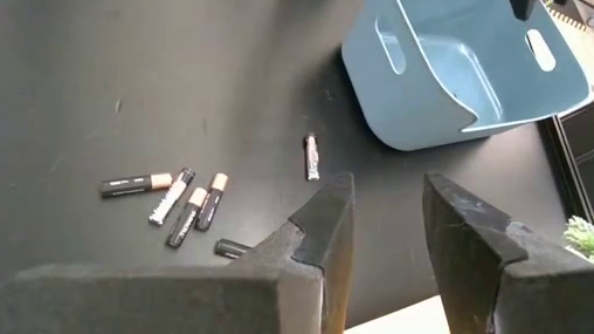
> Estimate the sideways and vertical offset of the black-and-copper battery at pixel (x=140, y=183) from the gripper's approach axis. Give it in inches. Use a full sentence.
Aligning the claw with the black-and-copper battery at pixel (x=140, y=183) in gripper coordinates takes 6.1 in left and 2.9 in down.
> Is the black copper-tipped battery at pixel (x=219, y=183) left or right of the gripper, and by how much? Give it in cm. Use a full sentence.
To line the gripper up with the black copper-tipped battery at pixel (x=219, y=183), it needs to move 11.0 cm left.
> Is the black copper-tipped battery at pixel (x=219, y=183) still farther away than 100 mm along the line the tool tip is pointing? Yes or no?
yes
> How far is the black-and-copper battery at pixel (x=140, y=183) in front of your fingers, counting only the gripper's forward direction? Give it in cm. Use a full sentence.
Depth-wise, along the approach, the black-and-copper battery at pixel (x=140, y=183) lies in front of the fingers by 13.5 cm.
